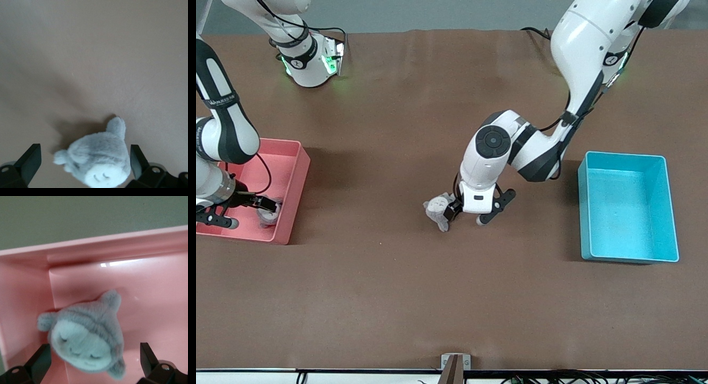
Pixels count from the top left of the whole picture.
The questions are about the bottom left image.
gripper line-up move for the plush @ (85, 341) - Left by 8 mm, up by 13 mm.
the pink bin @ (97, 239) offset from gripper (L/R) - Right by 5 mm.
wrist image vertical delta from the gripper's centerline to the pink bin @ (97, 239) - Up by 102 mm.
